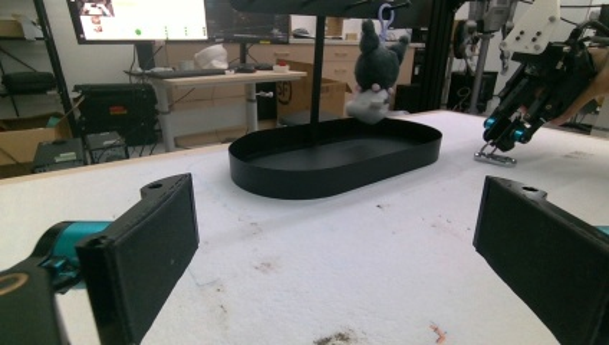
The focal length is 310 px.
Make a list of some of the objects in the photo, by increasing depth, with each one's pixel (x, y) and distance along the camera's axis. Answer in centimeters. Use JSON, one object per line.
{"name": "white desk", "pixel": [388, 260], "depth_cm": 21.7}
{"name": "gray plush toy", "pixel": [377, 68], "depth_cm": 42.0}
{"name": "computer monitor", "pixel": [94, 20], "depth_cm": 133.8}
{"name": "computer monitor", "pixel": [224, 23], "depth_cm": 177.8}
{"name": "white desk", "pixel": [173, 124], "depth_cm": 179.4}
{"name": "cardboard box", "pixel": [20, 138], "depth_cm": 180.6}
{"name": "black plastic crate", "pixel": [127, 109], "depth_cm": 218.7}
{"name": "cardboard box", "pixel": [293, 97], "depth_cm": 243.6}

